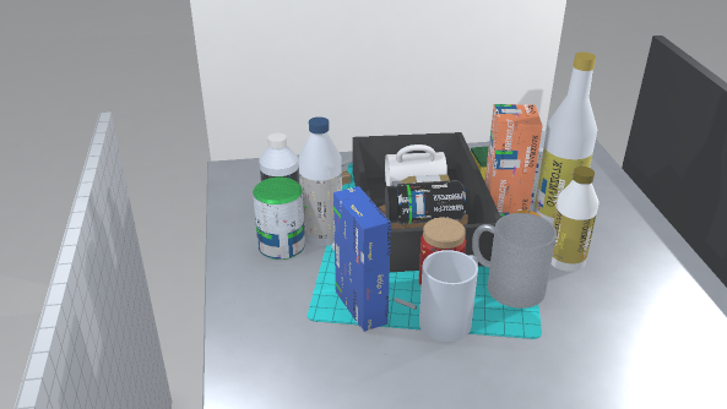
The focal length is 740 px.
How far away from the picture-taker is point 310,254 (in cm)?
116.2

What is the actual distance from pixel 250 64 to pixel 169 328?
77.5 centimetres

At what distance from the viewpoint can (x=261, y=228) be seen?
112.3 cm

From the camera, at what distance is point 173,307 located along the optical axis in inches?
79.48

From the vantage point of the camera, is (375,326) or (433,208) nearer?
(375,326)

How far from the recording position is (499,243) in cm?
101.9

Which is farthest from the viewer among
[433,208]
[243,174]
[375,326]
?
[243,174]

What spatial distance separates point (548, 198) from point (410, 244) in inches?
9.69

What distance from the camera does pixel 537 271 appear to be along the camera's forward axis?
1018 mm

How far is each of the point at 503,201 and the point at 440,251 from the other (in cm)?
23.4

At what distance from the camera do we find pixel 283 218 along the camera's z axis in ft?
3.62

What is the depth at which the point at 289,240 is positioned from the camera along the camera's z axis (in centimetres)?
112.9

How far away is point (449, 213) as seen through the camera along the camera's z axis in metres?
1.16

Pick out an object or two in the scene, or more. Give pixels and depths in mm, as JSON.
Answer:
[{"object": "mug", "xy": [517, 263], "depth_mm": 1011}, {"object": "box", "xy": [513, 156], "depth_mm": 1140}]

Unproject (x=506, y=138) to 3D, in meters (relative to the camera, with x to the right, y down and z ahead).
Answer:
(0.220, -0.100, 1.124)

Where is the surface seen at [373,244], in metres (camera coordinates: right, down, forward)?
(0.013, 0.051, 0.935)

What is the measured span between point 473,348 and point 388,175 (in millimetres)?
433
